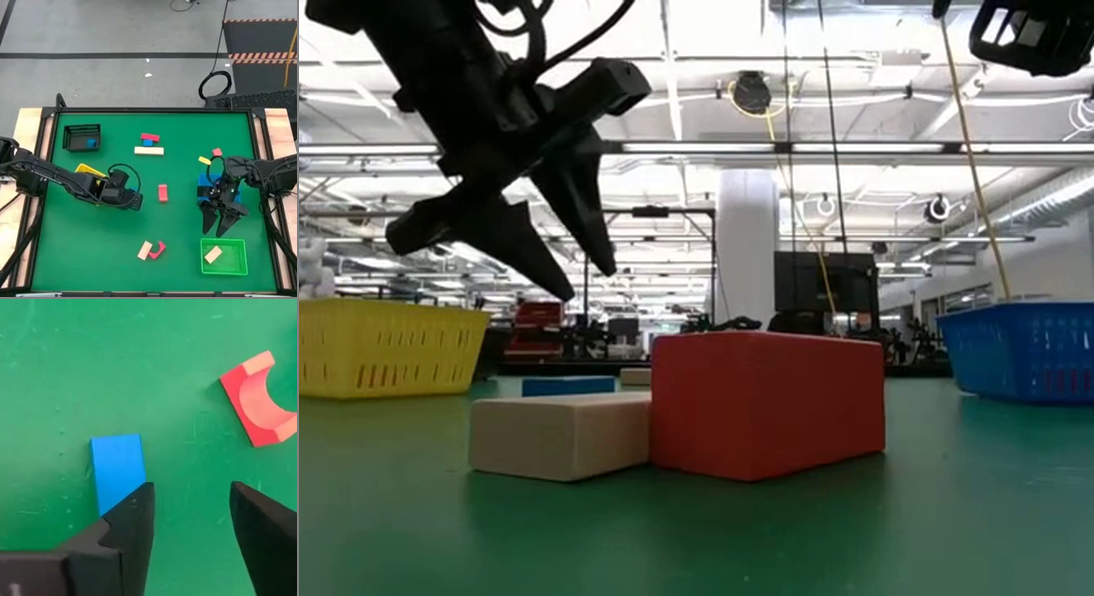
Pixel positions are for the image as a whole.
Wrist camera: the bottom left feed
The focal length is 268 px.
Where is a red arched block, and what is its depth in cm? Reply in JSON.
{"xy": [262, 409], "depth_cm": 19.9}
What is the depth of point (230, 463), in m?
0.20
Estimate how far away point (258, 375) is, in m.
0.19
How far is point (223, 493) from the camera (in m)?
0.19
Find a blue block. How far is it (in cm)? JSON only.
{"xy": [117, 470], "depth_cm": 14.9}
